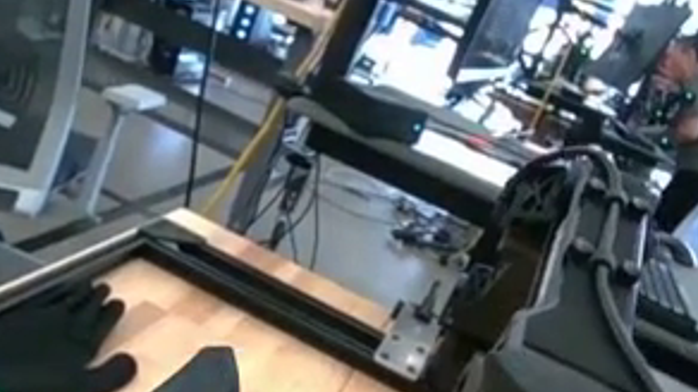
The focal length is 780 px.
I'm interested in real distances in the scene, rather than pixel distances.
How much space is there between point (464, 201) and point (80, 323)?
64.6 centimetres

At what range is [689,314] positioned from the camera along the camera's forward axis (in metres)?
1.169

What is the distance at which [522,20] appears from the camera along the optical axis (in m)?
1.326

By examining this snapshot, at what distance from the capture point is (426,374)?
2.723ft

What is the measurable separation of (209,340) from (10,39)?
4.423ft

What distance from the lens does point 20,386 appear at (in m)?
0.559

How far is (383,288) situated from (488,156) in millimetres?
1859

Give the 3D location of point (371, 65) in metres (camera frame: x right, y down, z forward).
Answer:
(0.036, -0.216, 1.327)

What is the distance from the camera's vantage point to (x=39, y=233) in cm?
254.8

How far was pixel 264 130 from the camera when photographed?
1319 mm

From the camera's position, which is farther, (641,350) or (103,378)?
(641,350)

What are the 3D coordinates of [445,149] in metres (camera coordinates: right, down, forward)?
(0.153, -0.072, 1.263)

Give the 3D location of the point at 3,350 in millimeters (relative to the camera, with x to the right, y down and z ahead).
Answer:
(-272, 121, 587)

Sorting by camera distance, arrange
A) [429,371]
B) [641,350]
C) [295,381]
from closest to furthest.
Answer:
[295,381], [429,371], [641,350]

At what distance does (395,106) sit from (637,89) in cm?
289.3

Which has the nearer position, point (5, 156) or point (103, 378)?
point (103, 378)

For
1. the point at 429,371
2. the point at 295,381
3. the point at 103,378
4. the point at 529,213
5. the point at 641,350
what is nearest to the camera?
the point at 529,213

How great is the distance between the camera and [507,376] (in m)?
0.097

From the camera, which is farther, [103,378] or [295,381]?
[295,381]

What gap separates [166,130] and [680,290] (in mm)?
2855

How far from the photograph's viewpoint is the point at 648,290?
3.913 ft

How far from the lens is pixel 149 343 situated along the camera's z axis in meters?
0.710

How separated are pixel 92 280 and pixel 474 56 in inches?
24.84
